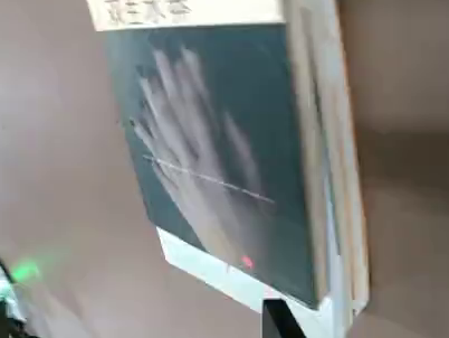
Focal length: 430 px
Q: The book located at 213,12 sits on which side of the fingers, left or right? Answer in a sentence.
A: From the hand's current position, the book located at 213,12 is to the right.
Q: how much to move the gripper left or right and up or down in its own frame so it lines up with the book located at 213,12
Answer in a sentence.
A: Aligning the claw with the book located at 213,12 in the gripper frame takes 33 mm right and 113 mm up.
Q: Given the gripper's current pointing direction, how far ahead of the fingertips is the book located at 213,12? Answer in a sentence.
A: Only counting the approach direction, the book located at 213,12 is forward of the fingertip plane by 65 mm.
